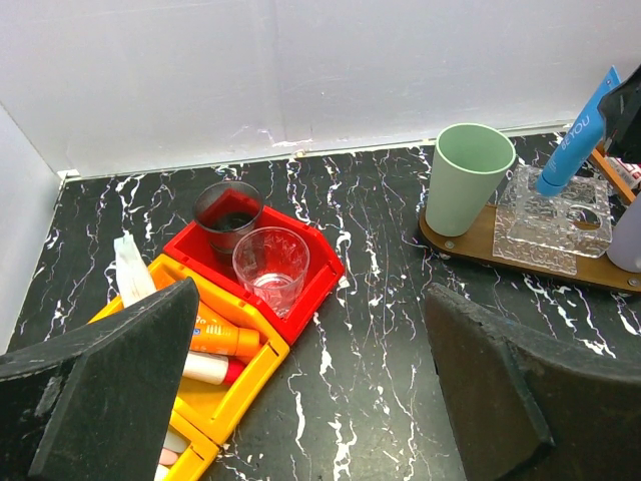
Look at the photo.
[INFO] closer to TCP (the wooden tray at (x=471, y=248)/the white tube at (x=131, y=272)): The white tube
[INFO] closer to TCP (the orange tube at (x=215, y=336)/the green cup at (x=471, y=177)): The orange tube
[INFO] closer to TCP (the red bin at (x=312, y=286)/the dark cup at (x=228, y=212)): The red bin
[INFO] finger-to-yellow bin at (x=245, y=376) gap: 28.5 centimeters
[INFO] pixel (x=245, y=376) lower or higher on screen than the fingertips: Lower
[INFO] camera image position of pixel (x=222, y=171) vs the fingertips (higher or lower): Higher
